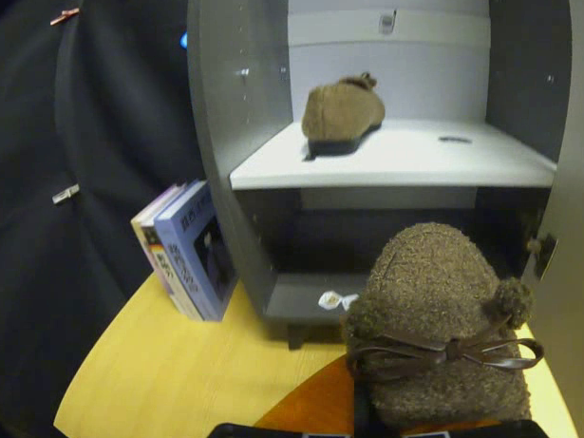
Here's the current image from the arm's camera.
(1) Work out how far the yellow wooden tabletop at (169,368) is from the camera's viewpoint. Answer in a sentence.
Solution: The camera is 45.2 cm from the yellow wooden tabletop at (169,368).
(2) distance from camera to the matching brown slipper at (342,113)? Answer in a sentence.
Solution: The depth is 28.3 cm.
(3) What distance is the grey shoe cabinet at (216,92) from the camera at? Tell me briefly.
Solution: Around 26.4 cm.
(4) In three-dimensional space, how far apart are the grey shoe cabinet at (216,92) and the spot at (207,286)? Tell me briefly.
Solution: About 38.2 cm.
(5) depth of the spot at (238,37)
Tell me briefly.
Solution: About 27.7 cm from the camera.
(6) Which one is farther, camera-wise: the spot at (513,52) or the spot at (526,13)? Answer in a sentence.
Solution: The spot at (513,52) is deeper.
